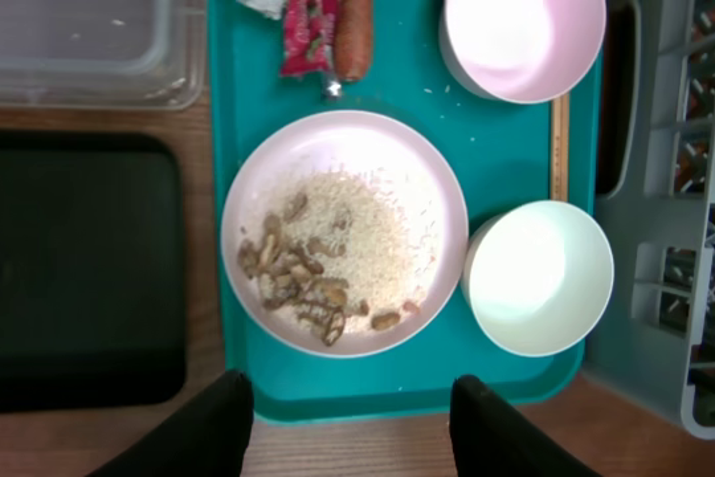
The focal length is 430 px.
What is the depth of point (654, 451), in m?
0.42
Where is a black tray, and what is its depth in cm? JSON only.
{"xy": [48, 265], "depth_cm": 31.5}
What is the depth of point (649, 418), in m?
0.41
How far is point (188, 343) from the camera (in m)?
0.34
